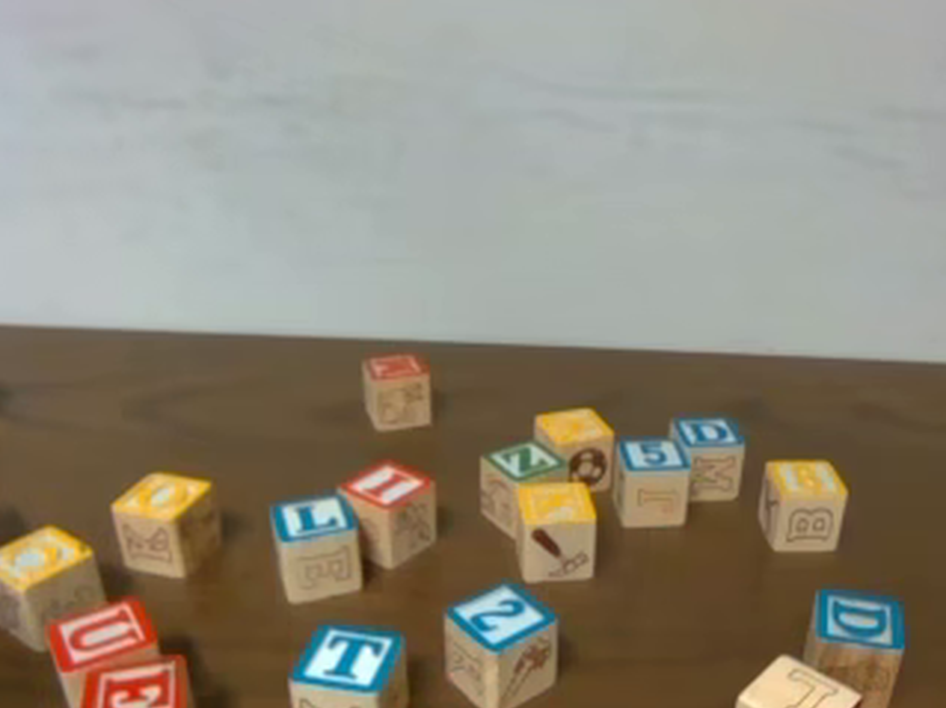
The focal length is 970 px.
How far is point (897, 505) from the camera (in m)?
0.476
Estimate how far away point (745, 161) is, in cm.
56.9
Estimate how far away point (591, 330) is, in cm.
62.0
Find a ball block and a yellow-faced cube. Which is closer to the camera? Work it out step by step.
Ball block: at (796, 706), depth ≈ 30.6 cm
Yellow-faced cube: at (164, 511), depth ≈ 38.5 cm
Comparison: 30.6 < 38.5
Closer to the camera: ball block
